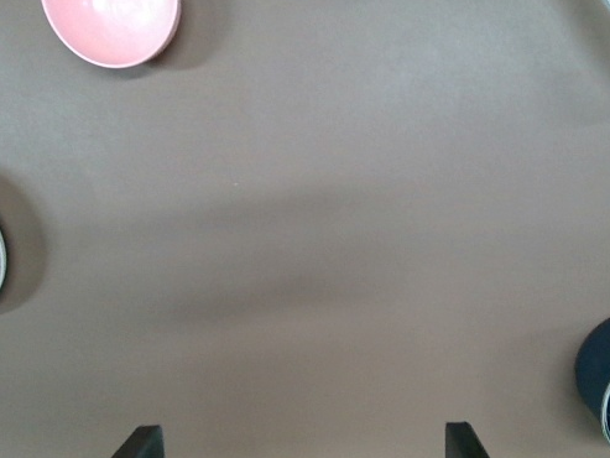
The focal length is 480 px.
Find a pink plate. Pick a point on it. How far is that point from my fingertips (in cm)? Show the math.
Where the fingertips would meet: at (306, 430), depth ≈ 16.4 cm
Pink plate: at (110, 6), depth ≈ 49.8 cm
Forward = object depth - fingertip depth = 49.8 - 16.4 = 33.4 cm
Right of the fingertips ≈ -22.8 cm
Down from the fingertips ≈ -32.1 cm
Straight-line distance = √(forward² + right² + down²) = √(33.4² + (-22.8)² + (-32.1)²) = 51.6 cm
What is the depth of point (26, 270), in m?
0.602
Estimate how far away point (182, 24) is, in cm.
51.3
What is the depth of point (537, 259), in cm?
55.6
